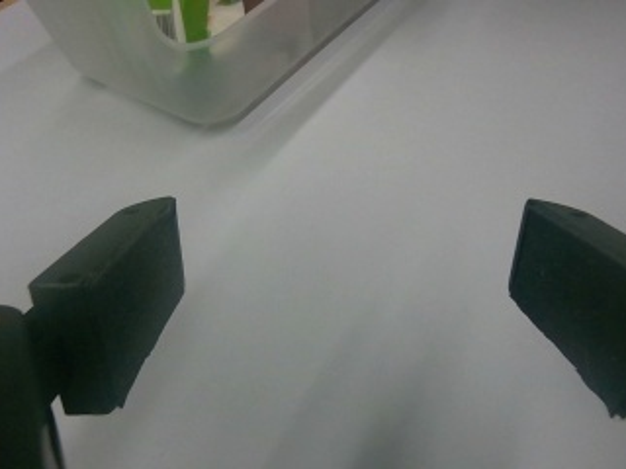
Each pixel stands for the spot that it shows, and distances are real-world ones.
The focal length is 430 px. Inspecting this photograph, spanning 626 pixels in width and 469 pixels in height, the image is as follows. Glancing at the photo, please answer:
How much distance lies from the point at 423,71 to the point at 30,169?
22.2cm

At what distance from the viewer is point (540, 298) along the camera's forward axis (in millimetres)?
88

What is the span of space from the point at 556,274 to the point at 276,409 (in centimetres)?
9.6

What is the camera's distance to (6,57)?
0.971ft

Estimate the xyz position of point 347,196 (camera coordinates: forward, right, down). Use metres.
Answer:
(0.192, 0.016, -0.017)

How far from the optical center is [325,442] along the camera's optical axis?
13.2 cm

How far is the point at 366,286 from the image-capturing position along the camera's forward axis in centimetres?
16.4

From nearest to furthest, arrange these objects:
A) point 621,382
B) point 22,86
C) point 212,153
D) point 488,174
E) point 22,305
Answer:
point 621,382 → point 22,305 → point 488,174 → point 212,153 → point 22,86

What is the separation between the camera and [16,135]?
242mm

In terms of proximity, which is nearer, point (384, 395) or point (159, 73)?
point (384, 395)

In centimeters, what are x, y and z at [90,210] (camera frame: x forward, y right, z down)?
(20.1, -10.5, -1.2)

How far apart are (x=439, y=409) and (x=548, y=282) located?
0.068m

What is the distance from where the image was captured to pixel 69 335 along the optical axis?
7.0cm

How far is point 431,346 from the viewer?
0.483ft

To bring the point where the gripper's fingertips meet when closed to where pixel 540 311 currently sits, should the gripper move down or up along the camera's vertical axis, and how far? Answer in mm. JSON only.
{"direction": "down", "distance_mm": 21}

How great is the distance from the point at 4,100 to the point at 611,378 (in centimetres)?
32.8

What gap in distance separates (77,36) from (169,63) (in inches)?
2.79

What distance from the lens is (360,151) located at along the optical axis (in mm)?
210

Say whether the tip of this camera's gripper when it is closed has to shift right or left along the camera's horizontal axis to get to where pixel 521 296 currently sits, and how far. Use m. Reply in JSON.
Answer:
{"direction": "right", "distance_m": 0.041}

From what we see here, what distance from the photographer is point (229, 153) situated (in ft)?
0.709

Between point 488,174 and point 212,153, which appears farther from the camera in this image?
point 212,153

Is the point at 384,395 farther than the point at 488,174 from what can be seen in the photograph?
No

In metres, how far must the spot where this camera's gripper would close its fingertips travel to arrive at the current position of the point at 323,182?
0.093

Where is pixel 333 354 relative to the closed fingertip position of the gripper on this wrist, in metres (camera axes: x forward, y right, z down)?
(0.041, 0.001, 0.047)

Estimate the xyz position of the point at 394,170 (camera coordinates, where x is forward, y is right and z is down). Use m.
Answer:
(0.199, 0.038, -0.030)

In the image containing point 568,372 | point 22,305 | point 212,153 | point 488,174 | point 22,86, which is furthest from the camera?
point 22,86

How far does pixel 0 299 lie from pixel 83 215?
0.048 metres
